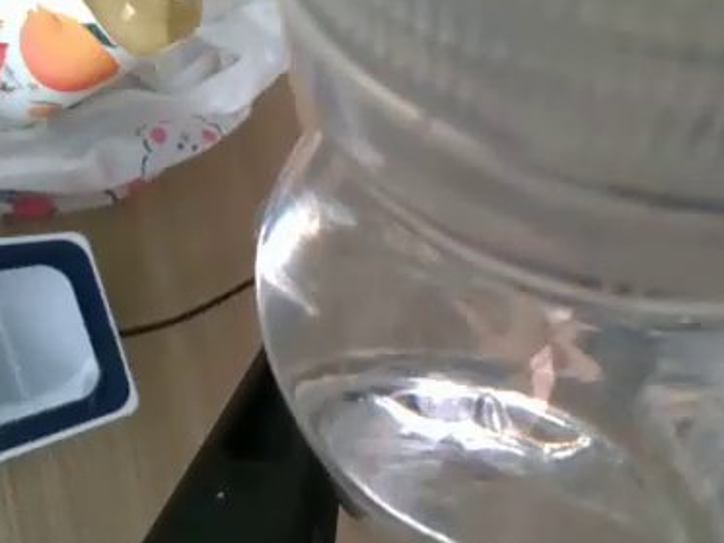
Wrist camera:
Using depth, how far is the point at (131, 162) from the point at (47, 532)? Round it. Spell it out.
Answer: Nineteen centimetres.
Compute the depth of the point at (108, 386) in camera coordinates. Round it. Spell it out.
Answer: Thirty centimetres.
Ranking the point at (131, 162) and the point at (102, 80) by distance from the camera, which comes out farther?
Answer: The point at (131, 162).
distance camera the point at (104, 28)
Round it. Spell it out.
Answer: Twenty-nine centimetres.
in the picture how much farther away the point at (178, 65) is than the point at (47, 532)
Round it. Spell it out.
Answer: Nine centimetres.
distance from camera to the point at (160, 273)? Round it. Spell it out.
Answer: Forty-three centimetres.
